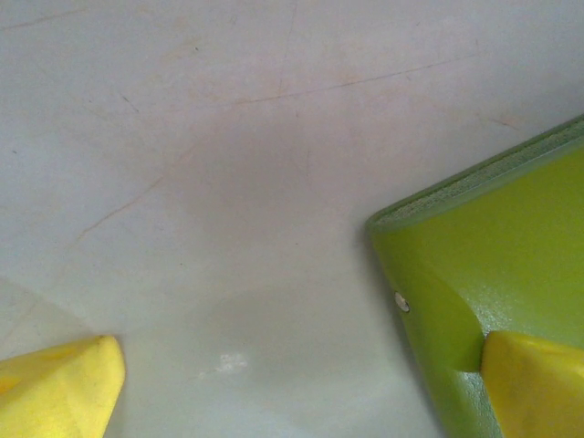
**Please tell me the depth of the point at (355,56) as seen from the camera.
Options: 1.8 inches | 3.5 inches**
3.5 inches

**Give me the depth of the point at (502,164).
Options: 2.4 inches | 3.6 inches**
3.6 inches

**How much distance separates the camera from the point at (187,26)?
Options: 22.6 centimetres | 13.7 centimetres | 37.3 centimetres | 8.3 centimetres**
8.3 centimetres

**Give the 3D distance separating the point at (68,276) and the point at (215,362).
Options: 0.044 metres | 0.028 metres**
0.044 metres

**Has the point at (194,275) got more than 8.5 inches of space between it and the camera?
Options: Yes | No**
No

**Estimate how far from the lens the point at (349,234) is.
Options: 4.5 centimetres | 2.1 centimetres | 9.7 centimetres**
9.7 centimetres

